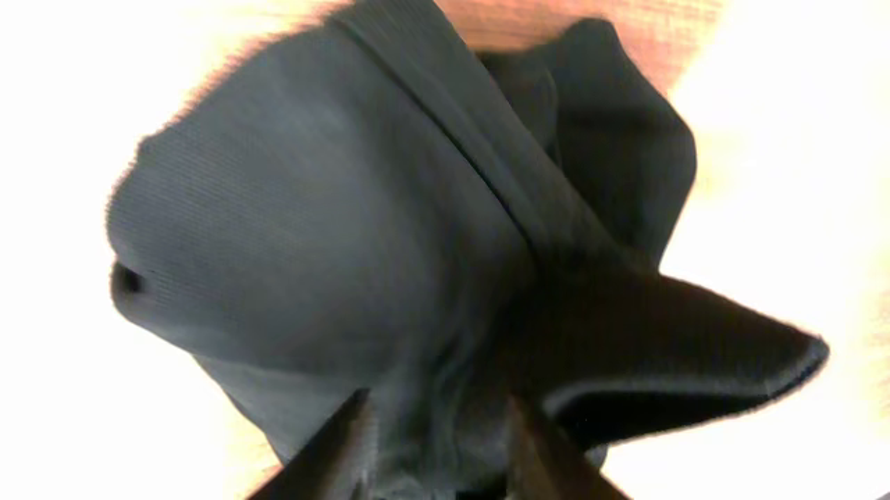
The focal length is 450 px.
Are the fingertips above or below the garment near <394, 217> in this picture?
below
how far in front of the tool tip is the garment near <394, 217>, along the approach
approximately 0.071 m
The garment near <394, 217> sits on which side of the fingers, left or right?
left
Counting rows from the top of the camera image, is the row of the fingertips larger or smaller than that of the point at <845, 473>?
smaller
